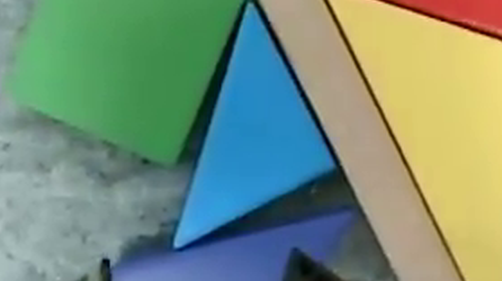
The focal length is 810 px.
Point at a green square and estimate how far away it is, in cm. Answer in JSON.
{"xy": [128, 31], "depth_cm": 15.1}
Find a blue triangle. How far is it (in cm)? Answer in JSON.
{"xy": [265, 148], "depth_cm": 15.3}
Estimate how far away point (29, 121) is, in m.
0.163
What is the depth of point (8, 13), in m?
0.162
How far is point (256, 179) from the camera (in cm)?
15.3
